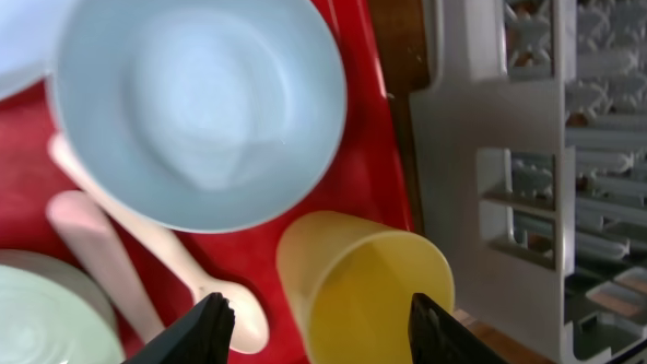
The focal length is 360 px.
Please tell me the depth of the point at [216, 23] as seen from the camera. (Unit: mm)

About 185 mm

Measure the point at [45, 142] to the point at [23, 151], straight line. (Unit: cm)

About 1.0 cm

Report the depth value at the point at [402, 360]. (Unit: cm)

About 16.8 cm

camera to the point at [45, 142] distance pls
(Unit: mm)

About 169 mm

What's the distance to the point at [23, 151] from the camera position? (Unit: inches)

About 6.6 in

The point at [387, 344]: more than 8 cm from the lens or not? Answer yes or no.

Yes

